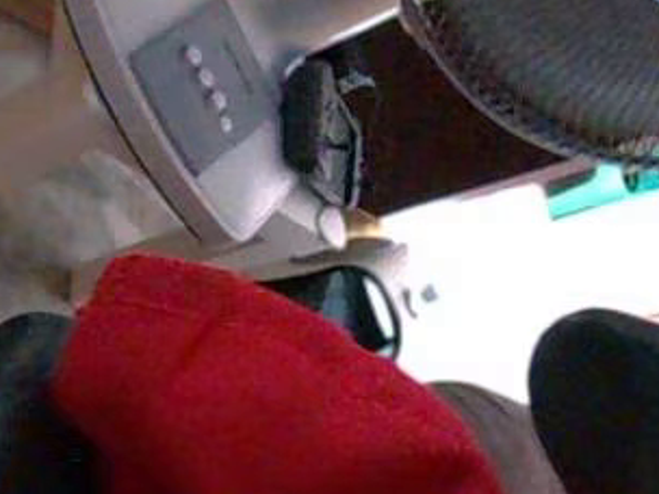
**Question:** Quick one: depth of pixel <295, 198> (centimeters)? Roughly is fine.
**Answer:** Roughly 82 centimeters.

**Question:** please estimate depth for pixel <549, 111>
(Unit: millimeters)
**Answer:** That's 564 millimeters.

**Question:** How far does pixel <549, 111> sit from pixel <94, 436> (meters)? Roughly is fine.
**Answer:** About 0.52 meters.

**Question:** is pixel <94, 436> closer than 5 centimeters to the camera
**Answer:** No

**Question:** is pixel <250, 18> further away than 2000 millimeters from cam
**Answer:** No

